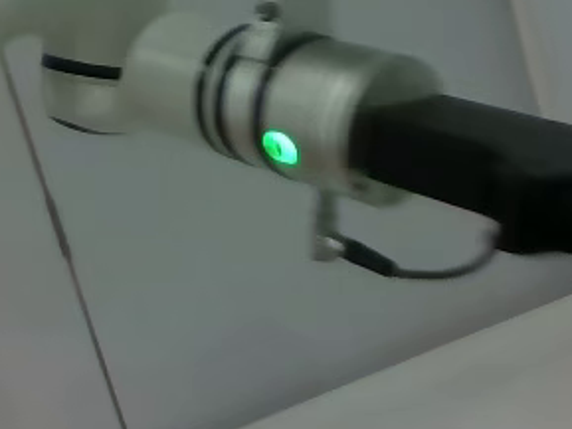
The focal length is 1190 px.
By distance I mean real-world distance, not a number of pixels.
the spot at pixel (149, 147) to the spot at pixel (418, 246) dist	9.5 inches
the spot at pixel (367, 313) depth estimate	38.2 inches
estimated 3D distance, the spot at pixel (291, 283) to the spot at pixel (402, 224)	4.2 inches
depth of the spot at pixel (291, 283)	37.2 inches
